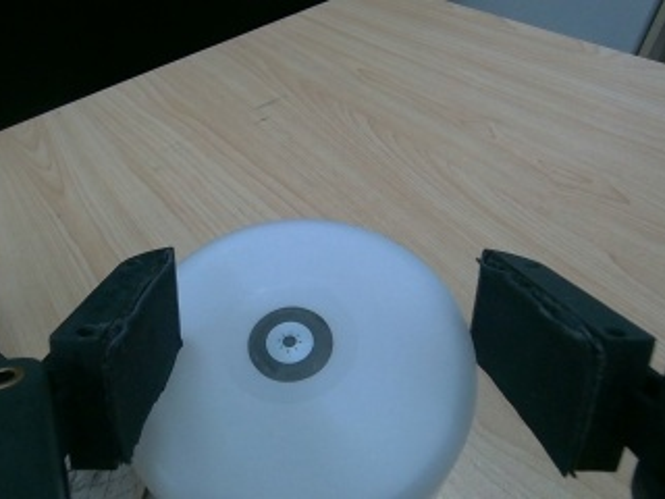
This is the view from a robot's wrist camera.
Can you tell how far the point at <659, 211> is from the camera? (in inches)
Approx. 11.7 in
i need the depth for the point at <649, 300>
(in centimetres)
Approx. 25.3 cm
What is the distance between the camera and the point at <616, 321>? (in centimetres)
Approx. 7.0 cm
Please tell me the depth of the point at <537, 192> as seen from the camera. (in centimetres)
Approx. 31.3 cm
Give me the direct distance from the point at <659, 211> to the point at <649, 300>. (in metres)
Approx. 0.076 m
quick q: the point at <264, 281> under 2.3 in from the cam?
Nope
